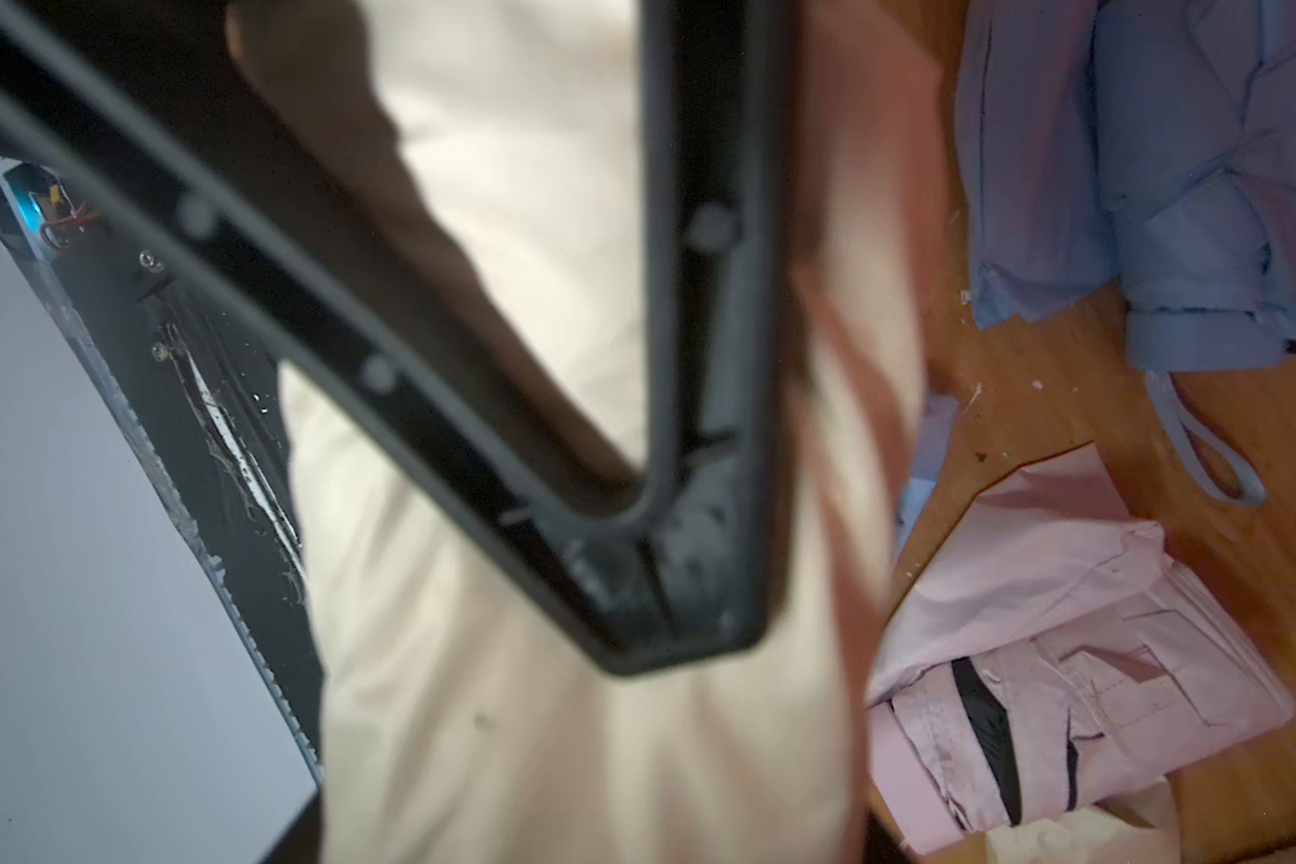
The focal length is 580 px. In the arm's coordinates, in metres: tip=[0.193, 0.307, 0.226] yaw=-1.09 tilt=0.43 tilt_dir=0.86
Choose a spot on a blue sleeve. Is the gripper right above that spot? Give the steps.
Blue sleeve: pixel (1029, 103)
Where the gripper would land: (656, 456)
Error right in the picture ≈ 0.147 m
Error up in the picture ≈ 0.144 m
Picture right, in the arm's axes = (cos(yaw), sin(yaw)) = (cos(-1.09), sin(-1.09)) = (0.462, -0.887)
Picture up, in the arm's axes = (-sin(yaw), cos(yaw)) = (0.887, 0.462)
Move = error right × picture right + error up × picture up = 0.147 × (0.462, -0.887) + 0.144 × (0.887, 0.462) = (0.196, -0.064) m
Target = tip + move = (0.193, 0.307) + (0.196, -0.064) = (0.389, 0.243) m
Length of the move = √(0.196² + (-0.064)²) = 0.206 m
Lined up (within 0.02 m)? 0.206 ≥ 0.02, so no
